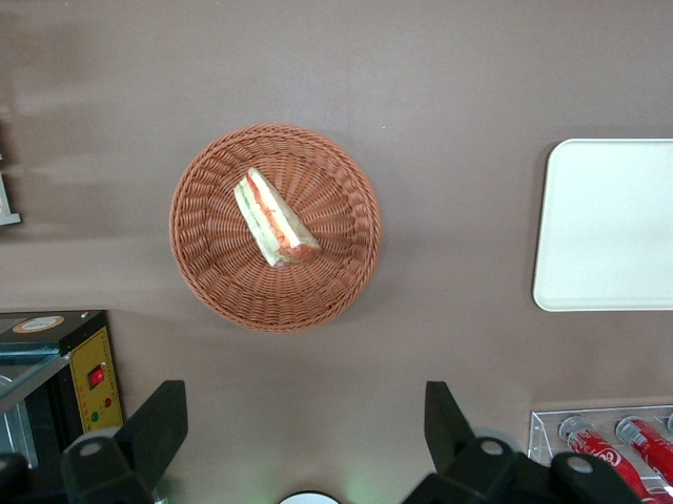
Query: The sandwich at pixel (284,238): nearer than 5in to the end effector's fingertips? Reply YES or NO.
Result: NO.
